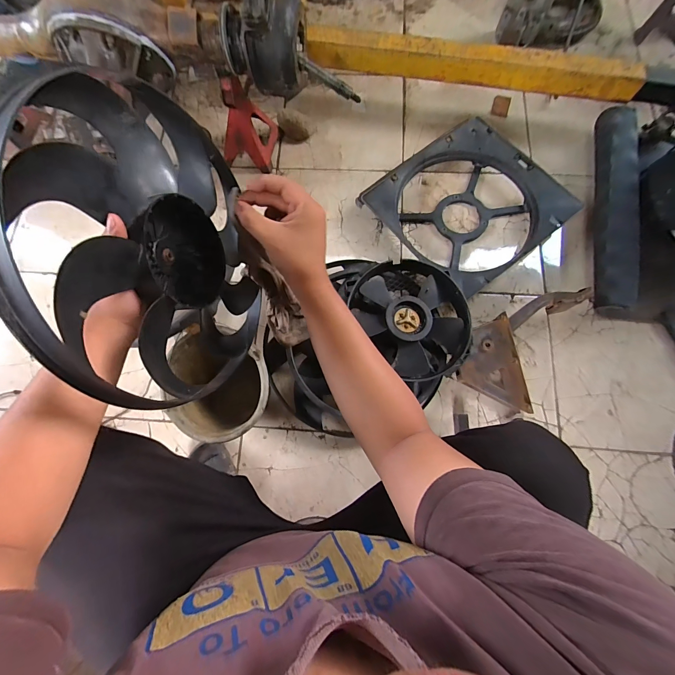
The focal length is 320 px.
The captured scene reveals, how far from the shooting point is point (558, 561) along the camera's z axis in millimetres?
210

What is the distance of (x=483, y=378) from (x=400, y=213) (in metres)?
0.537

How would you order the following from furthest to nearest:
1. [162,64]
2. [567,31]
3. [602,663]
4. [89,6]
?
[567,31] > [162,64] > [89,6] > [602,663]

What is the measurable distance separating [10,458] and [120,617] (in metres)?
0.211

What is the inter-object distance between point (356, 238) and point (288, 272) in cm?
60.4

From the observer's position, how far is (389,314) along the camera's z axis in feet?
2.475

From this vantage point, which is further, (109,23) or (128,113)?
(109,23)

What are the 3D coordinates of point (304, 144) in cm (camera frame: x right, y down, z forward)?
(-10.5, -61.5, 101.7)

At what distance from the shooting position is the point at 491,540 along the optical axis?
0.250 metres

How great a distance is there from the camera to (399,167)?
36.81 inches

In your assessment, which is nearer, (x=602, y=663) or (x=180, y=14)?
(x=602, y=663)

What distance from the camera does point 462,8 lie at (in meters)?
1.065

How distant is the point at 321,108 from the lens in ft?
3.389

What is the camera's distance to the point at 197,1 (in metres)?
1.138

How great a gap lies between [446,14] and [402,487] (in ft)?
4.787

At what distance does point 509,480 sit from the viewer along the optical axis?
1.046ft

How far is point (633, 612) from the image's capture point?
6.93 inches

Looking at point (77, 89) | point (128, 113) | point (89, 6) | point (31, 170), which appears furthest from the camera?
point (89, 6)

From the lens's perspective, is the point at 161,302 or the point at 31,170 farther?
the point at 161,302

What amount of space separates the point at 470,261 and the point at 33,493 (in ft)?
3.221

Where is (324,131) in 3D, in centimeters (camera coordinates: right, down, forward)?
(-4.3, -65.7, 101.9)

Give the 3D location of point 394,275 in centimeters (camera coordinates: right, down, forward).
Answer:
(14.8, -16.2, 83.1)

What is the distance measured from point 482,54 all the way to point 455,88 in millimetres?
170
